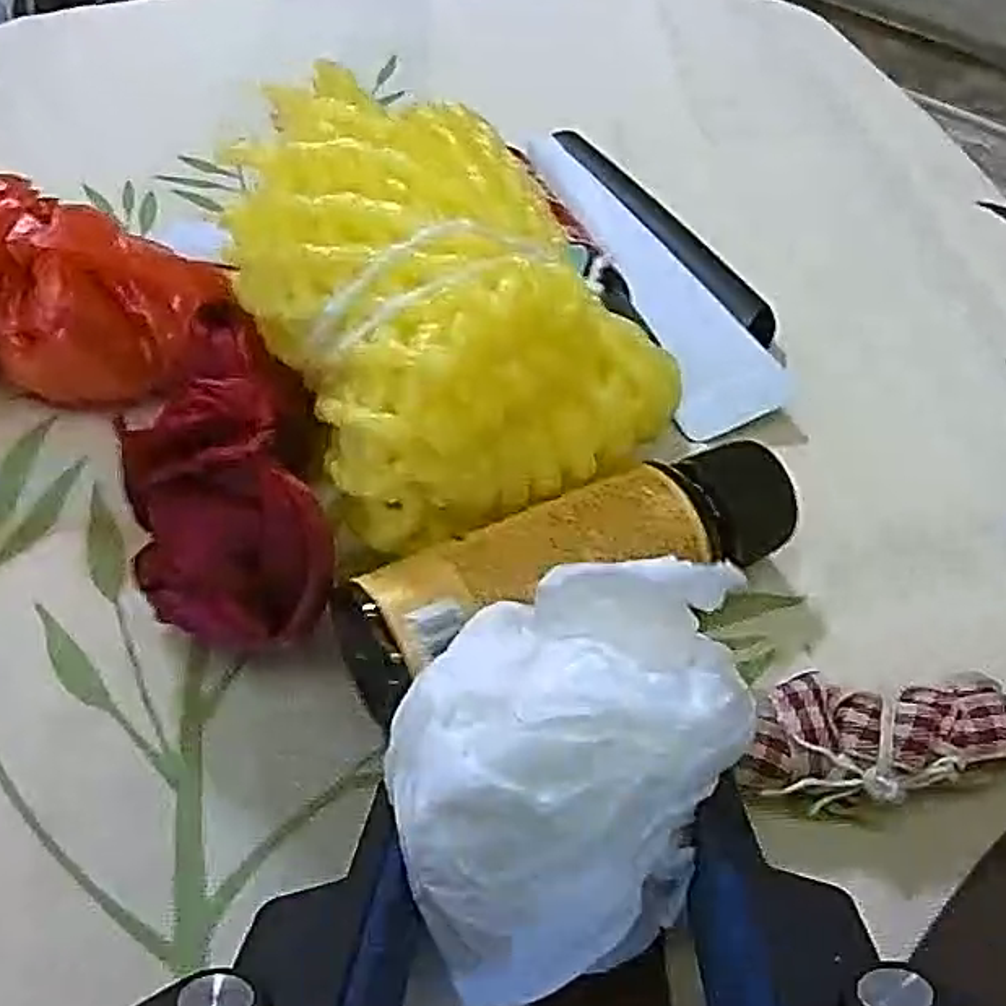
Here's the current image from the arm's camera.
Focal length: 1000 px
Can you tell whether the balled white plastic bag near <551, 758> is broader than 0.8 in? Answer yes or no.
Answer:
Yes.
